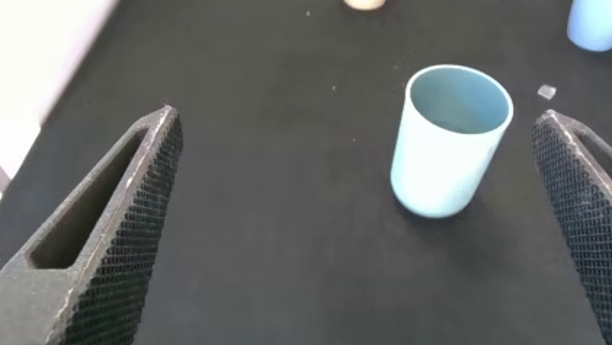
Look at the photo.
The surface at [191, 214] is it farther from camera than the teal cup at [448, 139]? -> Yes
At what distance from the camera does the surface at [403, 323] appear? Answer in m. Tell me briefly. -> Relative to the camera, the surface at [403, 323] sits at a depth of 0.312 m.
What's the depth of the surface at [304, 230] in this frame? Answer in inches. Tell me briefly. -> From the viewpoint of this photo, the surface at [304, 230] is 14.1 in away.
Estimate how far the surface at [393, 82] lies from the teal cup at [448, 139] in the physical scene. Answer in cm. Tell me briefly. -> Between the teal cup at [448, 139] and the surface at [393, 82], the distance is 19.3 cm.
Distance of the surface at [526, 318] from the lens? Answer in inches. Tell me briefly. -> In camera coordinates, the surface at [526, 318] has a depth of 12.4 in.
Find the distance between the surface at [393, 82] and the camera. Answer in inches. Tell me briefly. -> Measured from the camera, the surface at [393, 82] is 18.6 in away.
